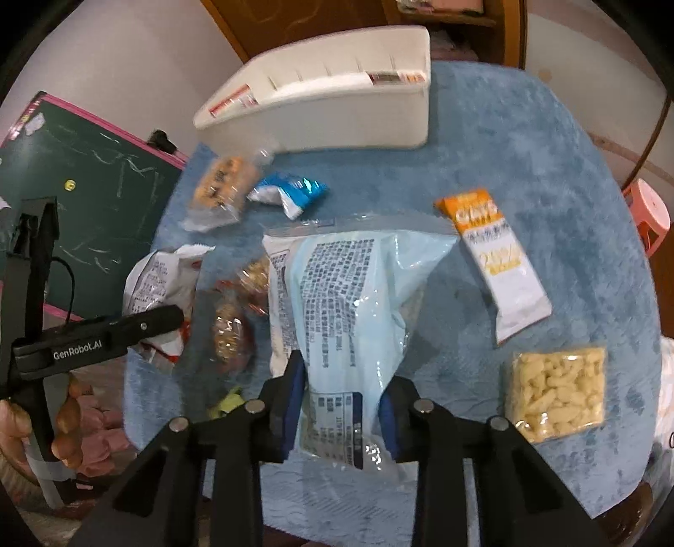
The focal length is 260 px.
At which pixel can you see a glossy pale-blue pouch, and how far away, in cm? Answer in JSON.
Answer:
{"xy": [350, 294], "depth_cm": 10.0}

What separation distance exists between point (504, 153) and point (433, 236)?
0.709 ft

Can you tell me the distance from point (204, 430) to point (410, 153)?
0.284 meters

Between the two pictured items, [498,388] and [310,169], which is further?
[310,169]

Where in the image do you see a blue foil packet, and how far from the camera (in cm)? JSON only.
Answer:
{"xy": [291, 191], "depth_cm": 23.5}

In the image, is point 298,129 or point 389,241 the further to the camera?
point 298,129

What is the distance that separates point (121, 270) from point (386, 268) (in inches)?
26.31

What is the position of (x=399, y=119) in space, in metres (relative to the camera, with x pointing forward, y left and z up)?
(0.202, -0.059, 0.163)

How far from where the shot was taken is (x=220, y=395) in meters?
0.214

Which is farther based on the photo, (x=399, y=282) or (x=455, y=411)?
(x=455, y=411)

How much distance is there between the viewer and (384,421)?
3.29 inches

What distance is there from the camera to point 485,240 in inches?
6.61

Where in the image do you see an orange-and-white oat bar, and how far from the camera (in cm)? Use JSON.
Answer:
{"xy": [497, 261], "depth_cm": 16.0}

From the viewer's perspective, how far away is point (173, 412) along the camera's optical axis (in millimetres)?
223

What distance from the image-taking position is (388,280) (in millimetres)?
102

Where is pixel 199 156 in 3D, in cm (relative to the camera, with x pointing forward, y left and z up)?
(37.7, 25.4, 24.4)

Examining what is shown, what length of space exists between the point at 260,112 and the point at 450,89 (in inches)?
10.60

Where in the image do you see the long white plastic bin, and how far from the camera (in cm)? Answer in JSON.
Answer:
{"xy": [329, 105], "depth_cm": 20.3}

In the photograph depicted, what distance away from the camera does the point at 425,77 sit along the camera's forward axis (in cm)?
15.8

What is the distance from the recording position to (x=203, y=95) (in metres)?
0.847

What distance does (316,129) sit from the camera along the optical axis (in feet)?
0.796
